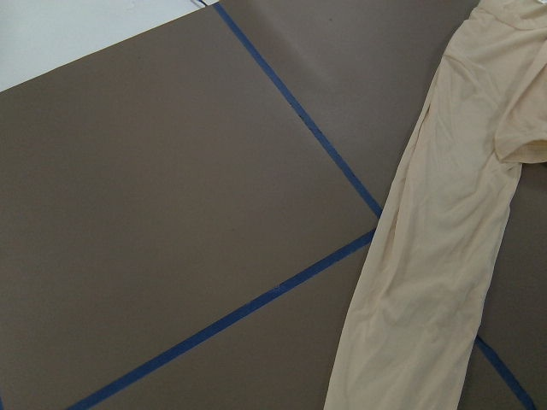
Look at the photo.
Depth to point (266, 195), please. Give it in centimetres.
About 43.4 centimetres.
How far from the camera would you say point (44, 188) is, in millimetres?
444 millimetres, roughly.
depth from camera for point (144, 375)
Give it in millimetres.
I'd estimate 360 millimetres.
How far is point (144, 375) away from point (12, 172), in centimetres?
I'd say 28.2 centimetres.
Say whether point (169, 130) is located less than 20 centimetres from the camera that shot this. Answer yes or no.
No
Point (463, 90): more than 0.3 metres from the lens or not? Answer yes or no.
Yes
